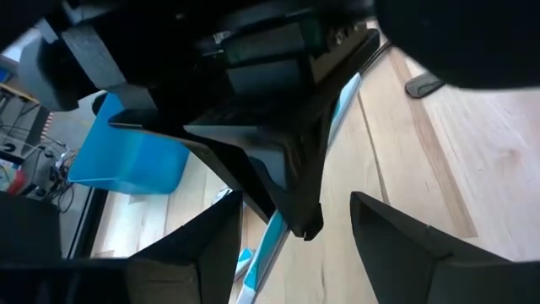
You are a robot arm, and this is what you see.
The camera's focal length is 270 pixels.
Shift the hand to face the striped handle at pixel (272, 241): how much over and up or down (centimetres)?
left 1.0 cm, down 1.4 cm
Can you tell how far the striped handle at pixel (272, 241) is from the camera?
A: 3.2 cm B: 19.8 cm C: 10.8 cm D: 5.9 cm
C
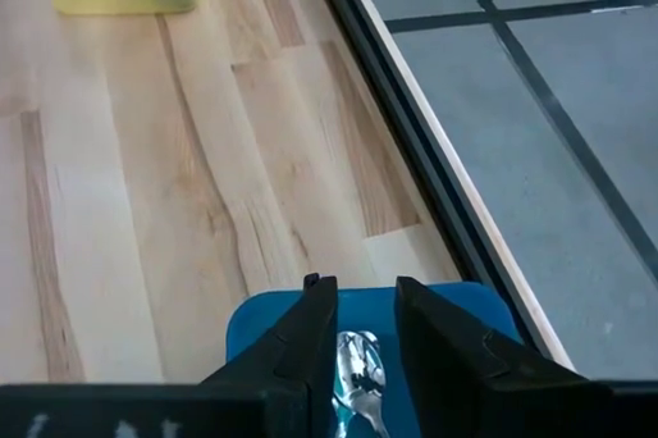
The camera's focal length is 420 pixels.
Can you tell how far the silver spoon at pixel (359, 361) is from the camera?
A: 15.3 cm B: 21.5 cm C: 42.4 cm D: 30.2 cm
B
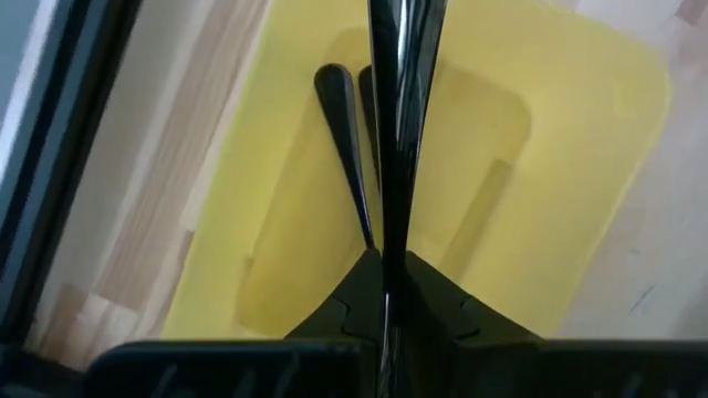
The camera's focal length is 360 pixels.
Can you tell how far the black utensil at pixel (398, 100) is from the camera?
A: 4.3 cm B: 2.2 cm C: 8.1 cm
C
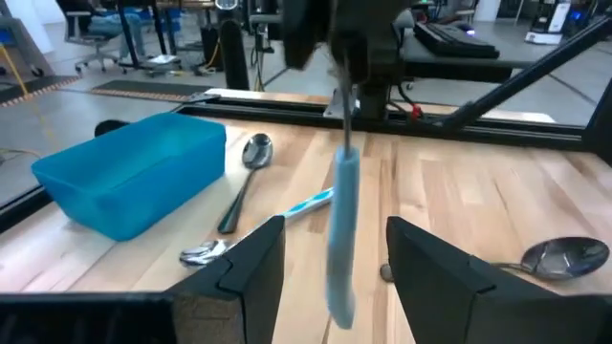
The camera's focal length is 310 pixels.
Can you tell how far the silver spoon at pixel (232, 214) is from the camera?
A: 14.3 cm B: 35.5 cm C: 22.5 cm D: 55.8 cm
B
